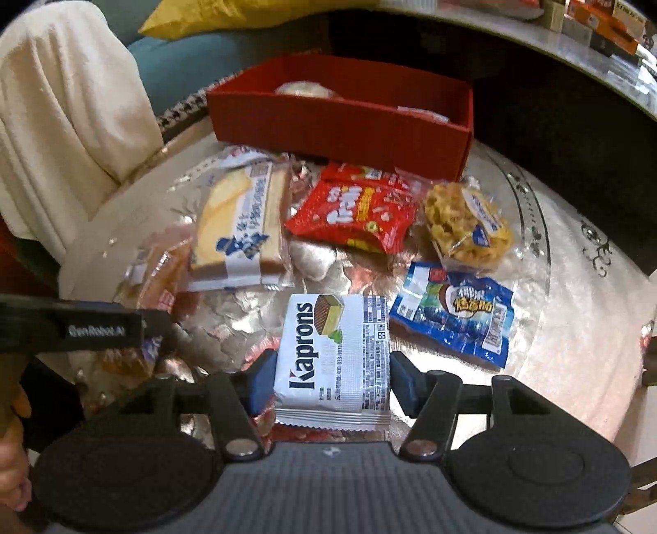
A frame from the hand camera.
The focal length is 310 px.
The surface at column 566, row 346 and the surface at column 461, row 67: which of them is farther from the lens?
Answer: surface at column 461, row 67
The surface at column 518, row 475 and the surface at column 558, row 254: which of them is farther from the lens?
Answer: surface at column 558, row 254
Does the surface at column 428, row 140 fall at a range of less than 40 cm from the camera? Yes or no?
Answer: yes
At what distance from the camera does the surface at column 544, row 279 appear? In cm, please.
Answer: 21.8
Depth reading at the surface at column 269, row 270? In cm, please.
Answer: 22.8
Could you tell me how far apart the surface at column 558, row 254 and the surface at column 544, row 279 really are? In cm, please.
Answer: 4.4
